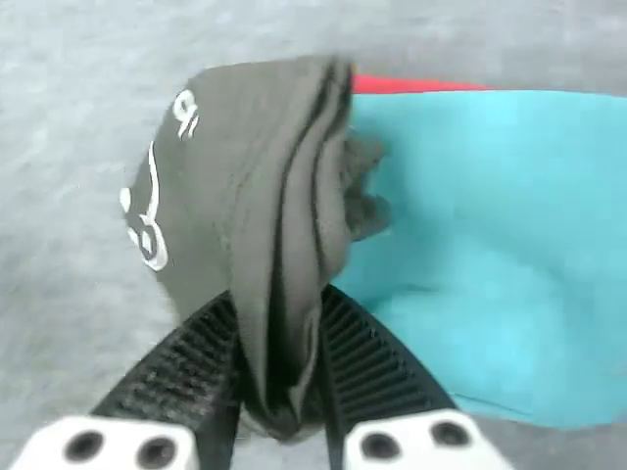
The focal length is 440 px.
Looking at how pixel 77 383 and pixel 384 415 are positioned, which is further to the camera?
pixel 77 383

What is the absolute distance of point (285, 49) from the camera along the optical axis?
0.258 metres

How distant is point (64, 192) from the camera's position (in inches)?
10.30

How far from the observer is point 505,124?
198 mm

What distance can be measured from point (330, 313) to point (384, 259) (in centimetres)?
10.3

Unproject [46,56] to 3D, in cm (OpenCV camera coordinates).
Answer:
(-15.6, -10.3, 26.6)

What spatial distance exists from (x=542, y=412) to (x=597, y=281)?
5.9 centimetres

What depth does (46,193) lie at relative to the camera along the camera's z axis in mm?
262

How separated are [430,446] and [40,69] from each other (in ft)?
0.962

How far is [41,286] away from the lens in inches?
10.24

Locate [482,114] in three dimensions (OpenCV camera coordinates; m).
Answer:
(0.078, -0.052, 0.201)

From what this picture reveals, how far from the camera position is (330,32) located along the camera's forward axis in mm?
257

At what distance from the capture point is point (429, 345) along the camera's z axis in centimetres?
19.9

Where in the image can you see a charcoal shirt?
(245,175)

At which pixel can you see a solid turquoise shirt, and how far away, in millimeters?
[490, 245], 202 millimeters

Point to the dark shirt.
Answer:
[265,175]

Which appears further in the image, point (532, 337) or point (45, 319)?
point (45, 319)

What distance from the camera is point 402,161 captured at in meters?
0.214

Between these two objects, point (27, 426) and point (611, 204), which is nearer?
point (611, 204)

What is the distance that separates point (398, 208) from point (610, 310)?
3.85 inches
